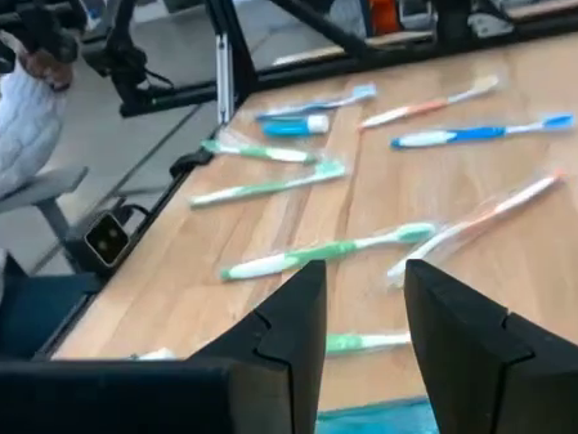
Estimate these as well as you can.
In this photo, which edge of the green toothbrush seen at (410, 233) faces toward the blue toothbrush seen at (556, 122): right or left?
right
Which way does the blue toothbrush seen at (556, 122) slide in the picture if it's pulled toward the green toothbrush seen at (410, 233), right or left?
left
